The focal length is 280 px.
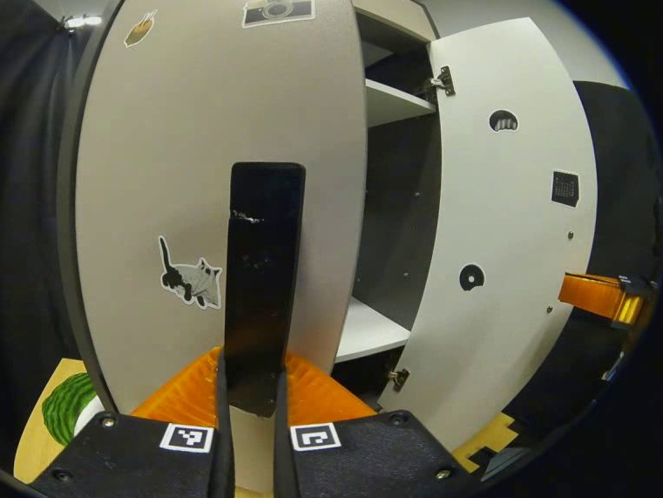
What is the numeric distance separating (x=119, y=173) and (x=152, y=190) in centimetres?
2.3

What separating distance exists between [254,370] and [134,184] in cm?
12.4

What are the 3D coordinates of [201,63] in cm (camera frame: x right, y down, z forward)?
(-6.0, -11.3, 10.5)

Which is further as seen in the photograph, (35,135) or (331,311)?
(35,135)

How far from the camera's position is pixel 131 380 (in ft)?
0.430

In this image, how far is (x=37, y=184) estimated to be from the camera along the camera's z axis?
15.90 inches

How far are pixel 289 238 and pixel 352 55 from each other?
0.120 metres

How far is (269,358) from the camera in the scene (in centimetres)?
11.8

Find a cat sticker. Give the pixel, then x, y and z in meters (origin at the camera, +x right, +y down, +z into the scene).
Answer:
(192,282), at (-0.072, 0.021, 0.133)

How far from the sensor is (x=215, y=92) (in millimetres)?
112

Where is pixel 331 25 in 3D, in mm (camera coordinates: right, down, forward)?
(14, -143, 112)

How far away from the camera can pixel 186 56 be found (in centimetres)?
10.1

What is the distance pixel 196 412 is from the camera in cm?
7.9

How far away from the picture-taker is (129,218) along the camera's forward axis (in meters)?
0.116

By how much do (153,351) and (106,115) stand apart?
16.3 cm

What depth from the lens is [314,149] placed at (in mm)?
129

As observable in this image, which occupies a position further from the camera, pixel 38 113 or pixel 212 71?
pixel 38 113

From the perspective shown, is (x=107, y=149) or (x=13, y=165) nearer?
(x=107, y=149)
